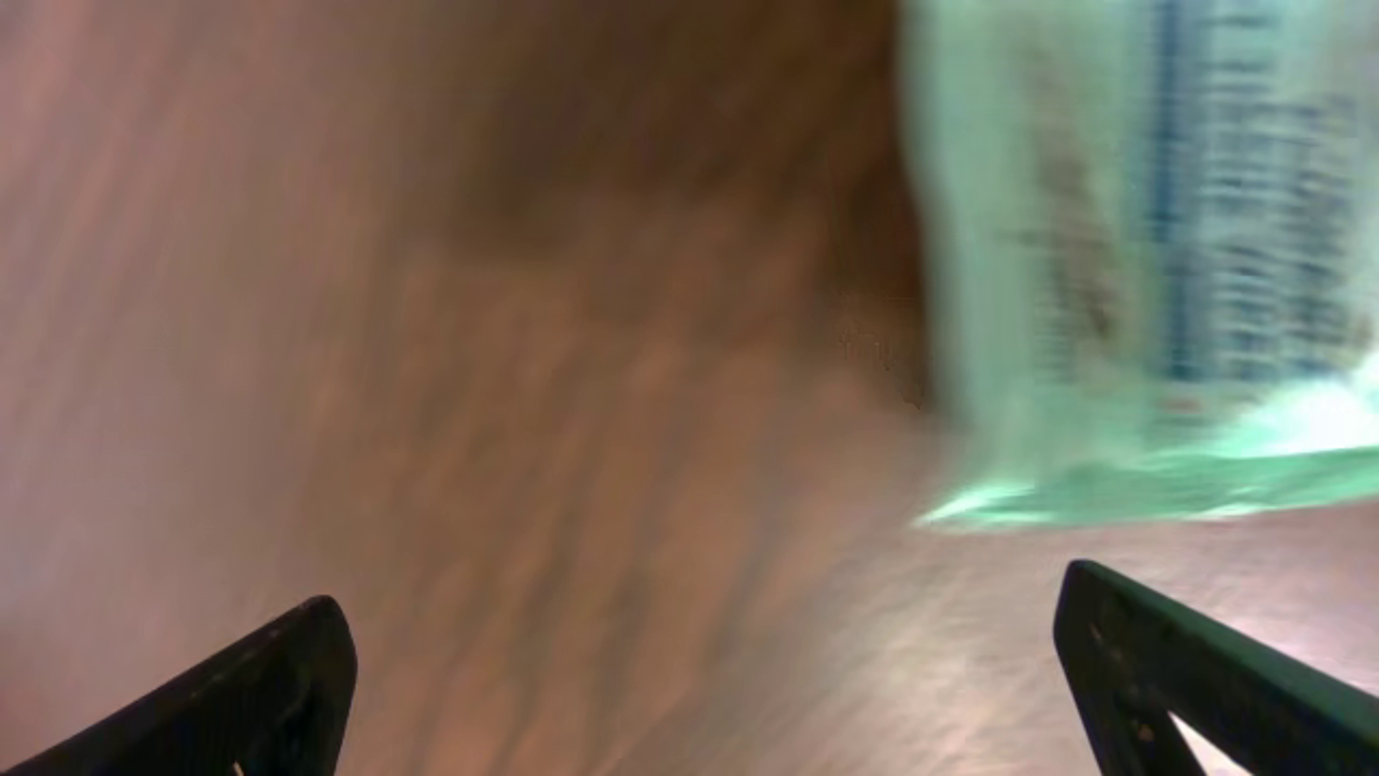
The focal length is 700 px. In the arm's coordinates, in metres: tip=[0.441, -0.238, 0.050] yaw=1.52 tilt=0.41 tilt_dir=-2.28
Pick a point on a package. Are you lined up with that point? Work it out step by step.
Package: pixel (1143, 130)
Spot straight below the gripper: (776, 499)
Error right in the image ≈ 0.059 m
Error up in the image ≈ 0.072 m
Image right, in the arm's axes = (cos(yaw), sin(yaw)) = (cos(1.52), sin(1.52)) = (0.051, 0.999)
Image up, in the arm's axes = (-sin(yaw), cos(yaw)) = (-0.999, 0.051)
Move = error right × image right + error up × image up = 0.059 × (0.051, 0.999) + 0.072 × (-0.999, 0.051) = (-0.069, 0.063) m
Target = tip + move = (0.441, -0.238) + (-0.069, 0.063) = (0.372, -0.175) m
Distance to move = √((-0.069)² + 0.063²) = 0.093 m
Lined up (within 0.02 m)? 0.093 ≥ 0.02, so no
